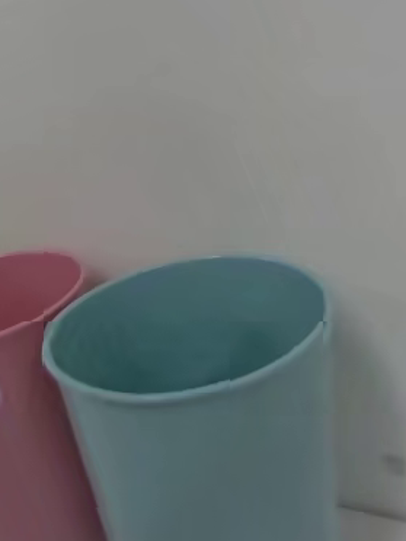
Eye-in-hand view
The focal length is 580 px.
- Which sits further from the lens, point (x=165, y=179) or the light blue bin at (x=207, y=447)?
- Point (x=165, y=179)
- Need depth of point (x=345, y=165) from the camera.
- ~36.1 cm
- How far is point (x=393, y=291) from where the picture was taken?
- ~38.1 cm
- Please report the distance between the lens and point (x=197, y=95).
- ~38.4 cm
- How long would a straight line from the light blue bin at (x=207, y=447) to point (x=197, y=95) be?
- ~23.1 cm
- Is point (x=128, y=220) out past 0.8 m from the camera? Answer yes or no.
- No
